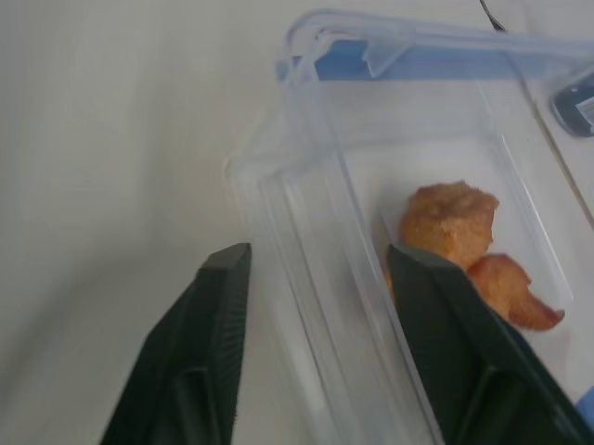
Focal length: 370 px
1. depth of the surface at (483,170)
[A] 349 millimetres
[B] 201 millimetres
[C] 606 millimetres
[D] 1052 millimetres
B
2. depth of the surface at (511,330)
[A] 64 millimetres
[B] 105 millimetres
A
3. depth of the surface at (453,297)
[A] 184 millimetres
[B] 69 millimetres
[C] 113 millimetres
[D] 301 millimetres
B
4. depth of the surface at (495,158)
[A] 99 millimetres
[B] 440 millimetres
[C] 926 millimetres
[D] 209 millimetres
D
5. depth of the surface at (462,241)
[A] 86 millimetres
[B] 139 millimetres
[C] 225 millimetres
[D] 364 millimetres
B
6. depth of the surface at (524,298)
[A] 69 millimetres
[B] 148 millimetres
B
